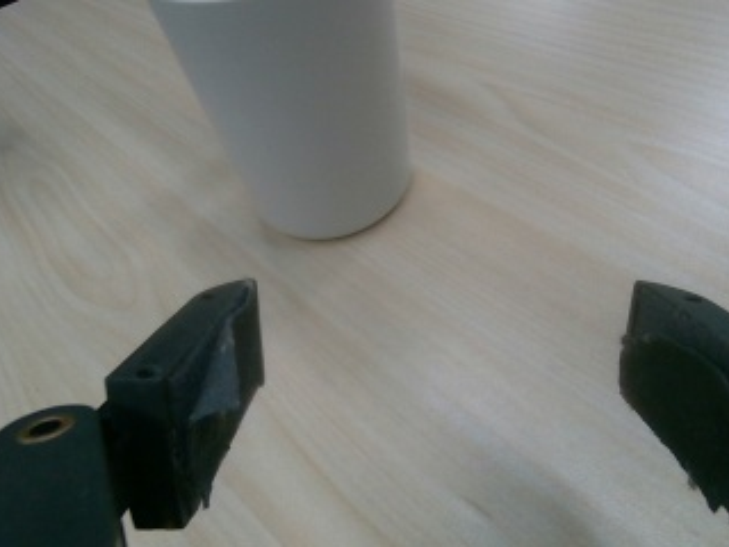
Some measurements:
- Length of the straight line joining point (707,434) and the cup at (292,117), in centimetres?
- 13.4cm
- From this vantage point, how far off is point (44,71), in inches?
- 13.7in
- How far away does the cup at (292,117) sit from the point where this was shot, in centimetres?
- 15.6cm
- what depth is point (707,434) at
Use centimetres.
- 7.3cm
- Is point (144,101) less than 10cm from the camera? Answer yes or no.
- no
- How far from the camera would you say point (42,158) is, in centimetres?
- 28.0cm
